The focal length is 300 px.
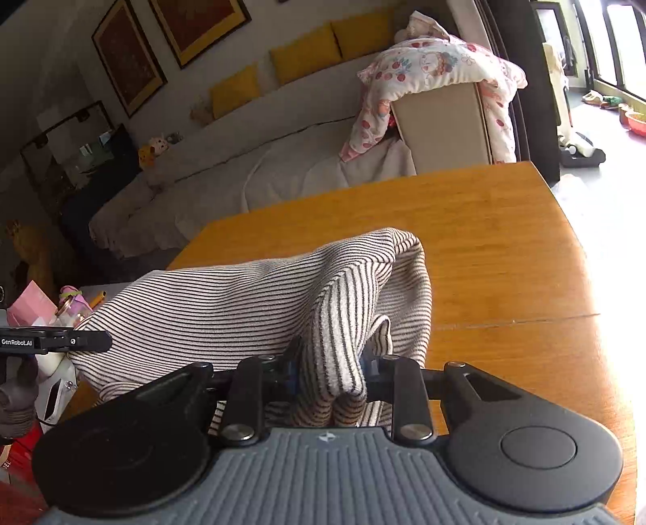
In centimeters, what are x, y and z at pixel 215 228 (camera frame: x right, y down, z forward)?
(-21.3, -8.9, 54.6)

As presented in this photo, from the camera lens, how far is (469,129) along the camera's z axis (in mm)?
656

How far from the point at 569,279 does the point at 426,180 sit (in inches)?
9.45

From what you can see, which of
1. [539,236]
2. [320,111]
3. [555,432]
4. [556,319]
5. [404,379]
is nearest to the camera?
[555,432]

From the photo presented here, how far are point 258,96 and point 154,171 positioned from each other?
1.168 meters

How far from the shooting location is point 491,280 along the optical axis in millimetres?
208

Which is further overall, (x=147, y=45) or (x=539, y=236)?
(x=147, y=45)

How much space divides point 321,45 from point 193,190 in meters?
1.020

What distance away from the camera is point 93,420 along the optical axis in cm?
4.9

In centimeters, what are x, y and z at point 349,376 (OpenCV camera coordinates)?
(0.8, 3.4, 9.6)

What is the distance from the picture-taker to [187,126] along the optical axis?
194.9 cm

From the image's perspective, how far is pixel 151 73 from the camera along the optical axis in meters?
1.705

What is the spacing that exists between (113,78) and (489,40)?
2.954 meters

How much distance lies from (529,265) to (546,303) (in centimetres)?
4.2

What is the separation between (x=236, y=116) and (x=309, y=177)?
41.61 inches

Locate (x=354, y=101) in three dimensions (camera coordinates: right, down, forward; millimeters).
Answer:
(131, -836, 1291)

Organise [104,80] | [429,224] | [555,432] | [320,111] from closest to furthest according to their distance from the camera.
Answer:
1. [555,432]
2. [429,224]
3. [320,111]
4. [104,80]

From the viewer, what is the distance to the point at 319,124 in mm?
1351

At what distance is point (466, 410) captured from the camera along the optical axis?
0.217ft

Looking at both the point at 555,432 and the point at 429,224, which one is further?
the point at 429,224

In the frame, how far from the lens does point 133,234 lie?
1669mm

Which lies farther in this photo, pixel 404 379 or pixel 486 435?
pixel 404 379

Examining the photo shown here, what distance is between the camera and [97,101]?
2019 mm
